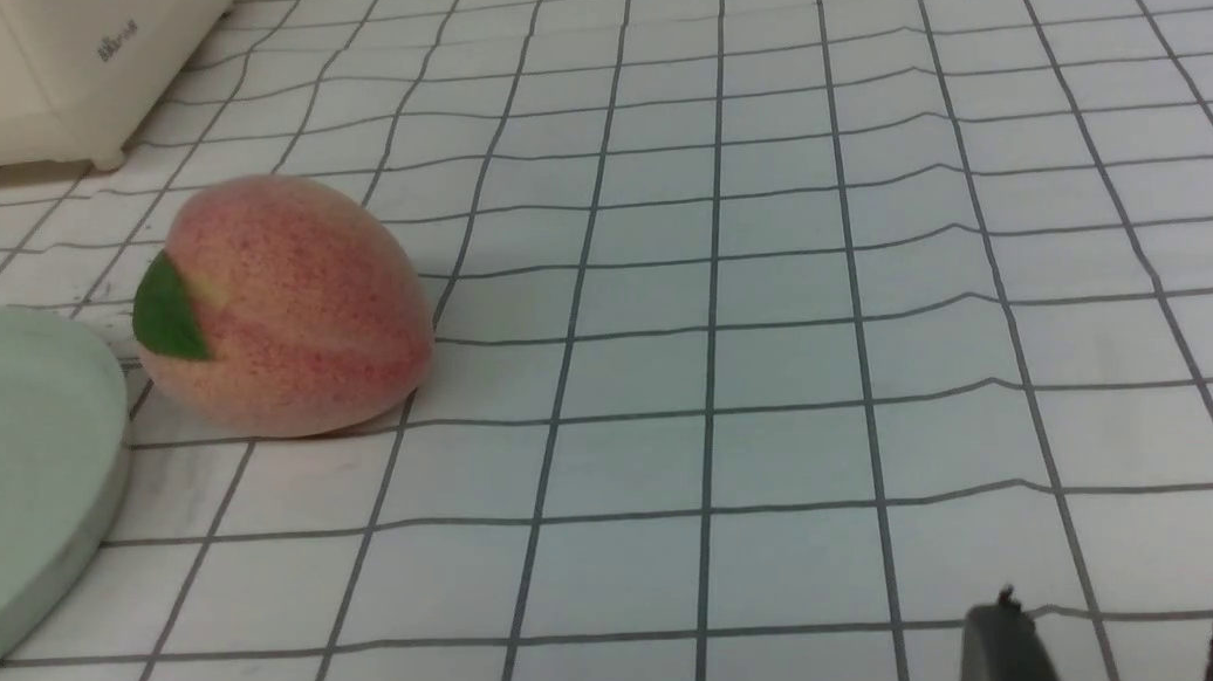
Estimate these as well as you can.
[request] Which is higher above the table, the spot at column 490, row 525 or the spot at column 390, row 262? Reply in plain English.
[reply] The one that's higher is the spot at column 390, row 262.
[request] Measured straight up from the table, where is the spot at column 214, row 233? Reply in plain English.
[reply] The spot at column 214, row 233 is 7.2 cm above the table.
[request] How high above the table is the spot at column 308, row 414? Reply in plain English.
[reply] Relative to the table, the height of the spot at column 308, row 414 is 2.3 cm.
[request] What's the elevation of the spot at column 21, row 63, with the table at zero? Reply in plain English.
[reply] Relative to the table, the height of the spot at column 21, row 63 is 6.3 cm.
